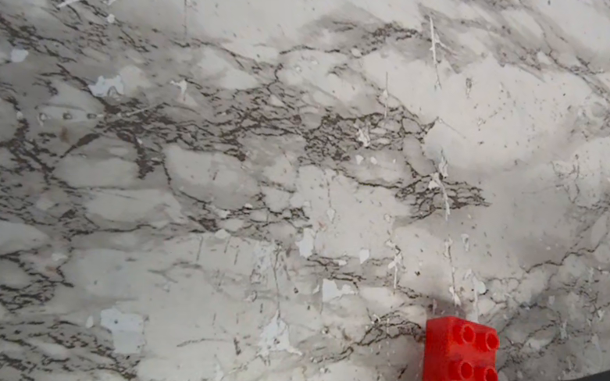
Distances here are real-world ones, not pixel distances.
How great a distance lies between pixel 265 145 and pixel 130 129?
0.188 ft

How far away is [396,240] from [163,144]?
0.119 meters

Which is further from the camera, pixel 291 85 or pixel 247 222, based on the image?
pixel 291 85

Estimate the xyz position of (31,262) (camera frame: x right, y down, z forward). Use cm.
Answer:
(-9.2, 2.4, 19.8)

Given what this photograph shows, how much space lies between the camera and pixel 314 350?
0.233 m

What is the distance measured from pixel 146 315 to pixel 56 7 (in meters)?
0.119

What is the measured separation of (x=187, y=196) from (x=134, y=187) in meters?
0.020

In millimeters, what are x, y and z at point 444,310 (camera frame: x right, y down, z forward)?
(75, 60, 269)

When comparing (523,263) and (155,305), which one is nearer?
(155,305)

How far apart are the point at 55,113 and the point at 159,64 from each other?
46 mm

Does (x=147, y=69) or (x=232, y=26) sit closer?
(x=147, y=69)

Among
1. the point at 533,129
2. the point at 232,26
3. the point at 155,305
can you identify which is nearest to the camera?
the point at 155,305

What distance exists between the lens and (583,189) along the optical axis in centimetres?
35.3

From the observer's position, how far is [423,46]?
1.036 ft

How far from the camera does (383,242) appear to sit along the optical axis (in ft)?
0.867

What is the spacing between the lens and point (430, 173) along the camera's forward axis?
0.953ft

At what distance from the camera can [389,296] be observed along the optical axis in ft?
0.841

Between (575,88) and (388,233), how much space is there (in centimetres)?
22.2

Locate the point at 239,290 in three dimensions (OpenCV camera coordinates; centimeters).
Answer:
(-2.6, 4.0, 22.5)

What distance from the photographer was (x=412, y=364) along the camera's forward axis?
0.252 meters

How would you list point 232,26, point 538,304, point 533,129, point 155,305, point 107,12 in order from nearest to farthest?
1. point 155,305
2. point 107,12
3. point 232,26
4. point 538,304
5. point 533,129

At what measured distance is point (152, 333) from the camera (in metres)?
0.207

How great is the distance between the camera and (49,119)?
8.39 inches
